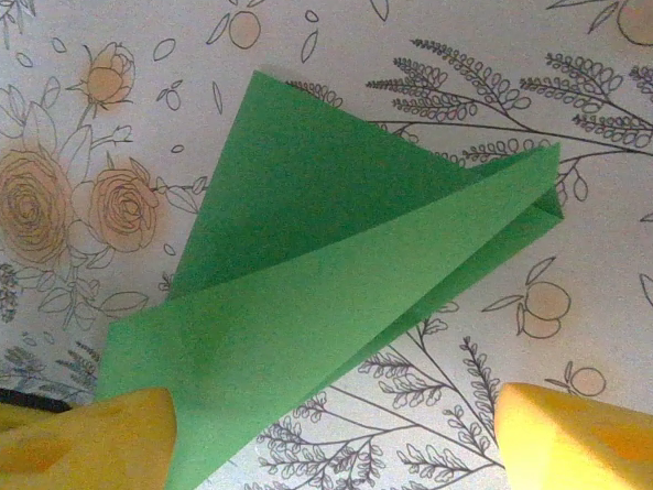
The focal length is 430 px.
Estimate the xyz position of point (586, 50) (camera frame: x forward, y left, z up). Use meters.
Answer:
(0.086, -0.053, 0.040)

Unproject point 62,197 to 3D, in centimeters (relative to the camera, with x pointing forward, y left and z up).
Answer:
(14.1, 8.7, 1.6)

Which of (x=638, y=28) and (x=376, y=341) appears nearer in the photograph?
(x=638, y=28)

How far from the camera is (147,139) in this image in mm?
126

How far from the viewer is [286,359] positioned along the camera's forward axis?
10.3 centimetres

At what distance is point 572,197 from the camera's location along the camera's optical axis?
9.1 centimetres

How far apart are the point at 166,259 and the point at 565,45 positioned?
116 mm

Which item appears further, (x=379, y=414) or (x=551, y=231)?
(x=379, y=414)

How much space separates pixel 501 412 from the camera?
9.0 centimetres

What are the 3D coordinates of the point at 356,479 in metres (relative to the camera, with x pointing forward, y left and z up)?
(0.120, -0.008, -0.066)

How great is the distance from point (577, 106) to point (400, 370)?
0.240 feet

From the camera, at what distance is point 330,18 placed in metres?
0.102

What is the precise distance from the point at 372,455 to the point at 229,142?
9.4 centimetres

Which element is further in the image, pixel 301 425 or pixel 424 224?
pixel 301 425

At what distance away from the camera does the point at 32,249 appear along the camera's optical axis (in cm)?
15.0

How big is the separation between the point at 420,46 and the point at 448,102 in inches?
0.57

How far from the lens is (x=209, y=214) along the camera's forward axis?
0.122 metres

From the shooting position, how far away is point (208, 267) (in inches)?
4.88

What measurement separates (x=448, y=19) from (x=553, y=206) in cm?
4.7

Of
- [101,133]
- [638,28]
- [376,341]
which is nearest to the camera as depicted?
[638,28]

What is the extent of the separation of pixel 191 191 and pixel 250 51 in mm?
42

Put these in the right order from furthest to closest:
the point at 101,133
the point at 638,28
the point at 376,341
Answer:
the point at 101,133 > the point at 376,341 > the point at 638,28

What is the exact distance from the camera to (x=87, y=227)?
5.48 inches
